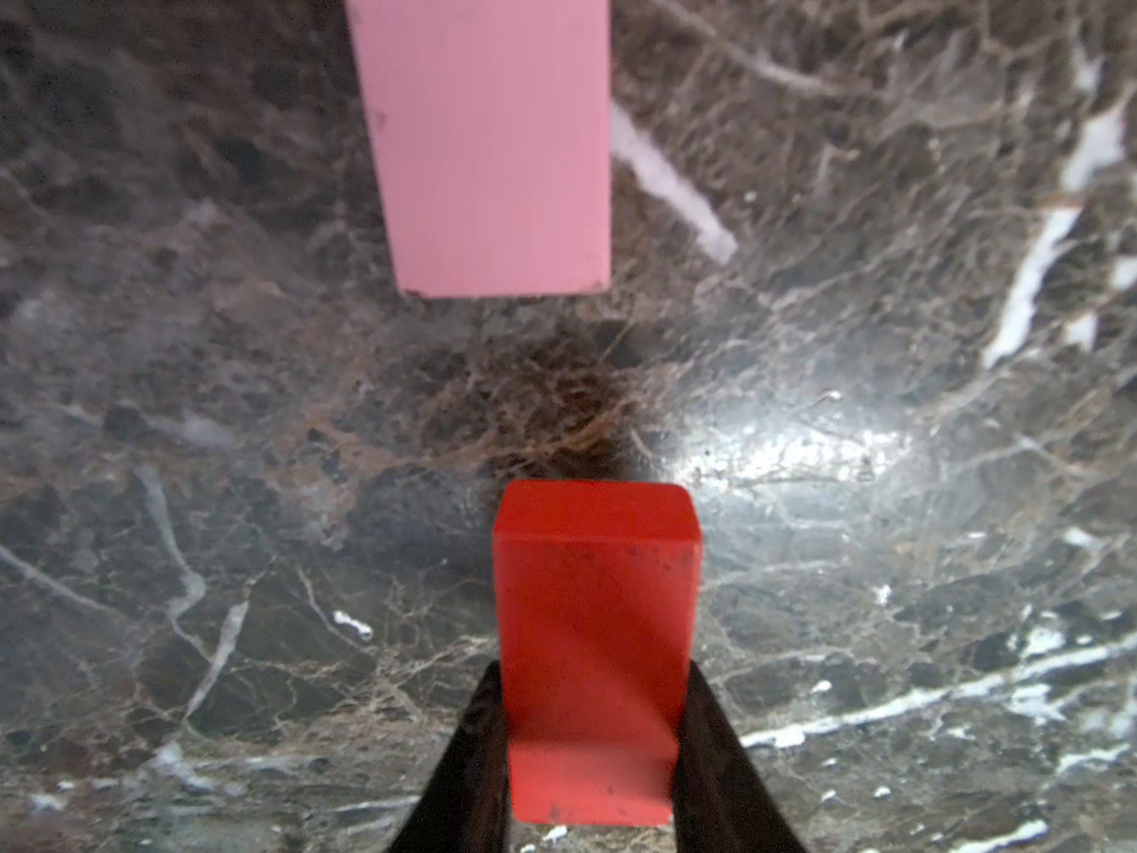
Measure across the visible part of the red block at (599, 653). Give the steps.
True size ~ 2.8 cm
Edge pixels: (501, 651), (690, 655)
Size in pixels = sqrt((690 - 501)**2 + (655 - 651)**2) = 189 px
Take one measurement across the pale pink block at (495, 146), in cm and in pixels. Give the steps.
True size ~ 2.9 cm
Edge pixels: (373, 148), (607, 146)
Size in pixels = sqrt((607 - 373)**2 + (148 - 146)**2) = 234 px
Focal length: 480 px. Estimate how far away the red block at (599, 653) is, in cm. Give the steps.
Depth = focal length * true size / size in pixels = 480 * 2.8 / 189 = 7.1 cm
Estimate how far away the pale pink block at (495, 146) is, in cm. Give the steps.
Depth = focal length * true size / size in pixels = 480 * 2.9 / 234 = 5.9 cm
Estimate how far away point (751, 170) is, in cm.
7.4
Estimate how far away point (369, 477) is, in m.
0.094
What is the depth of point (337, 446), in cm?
9.1
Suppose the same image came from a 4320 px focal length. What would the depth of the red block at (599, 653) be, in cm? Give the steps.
Depth = focal length * true size / size in pixels = 4320 * 2.8 / 189 = 64.0 cm
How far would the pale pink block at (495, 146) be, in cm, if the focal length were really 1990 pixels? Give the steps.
Depth = focal length * true size / size in pixels = 1990 * 2.9 / 234 = 24.7 cm
